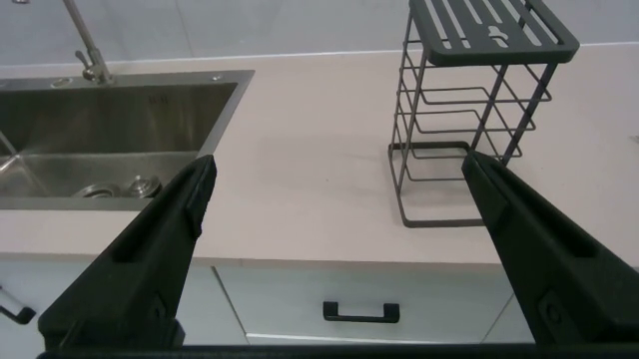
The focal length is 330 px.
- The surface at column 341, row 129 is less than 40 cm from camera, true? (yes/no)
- No
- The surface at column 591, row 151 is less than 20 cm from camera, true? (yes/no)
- No
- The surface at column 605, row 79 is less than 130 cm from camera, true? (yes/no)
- Yes
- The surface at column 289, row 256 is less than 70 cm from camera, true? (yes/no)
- Yes
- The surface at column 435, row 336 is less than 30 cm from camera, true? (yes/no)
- No
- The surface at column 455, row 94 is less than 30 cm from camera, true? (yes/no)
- No
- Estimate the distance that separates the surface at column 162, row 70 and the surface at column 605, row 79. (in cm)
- 91.9 cm
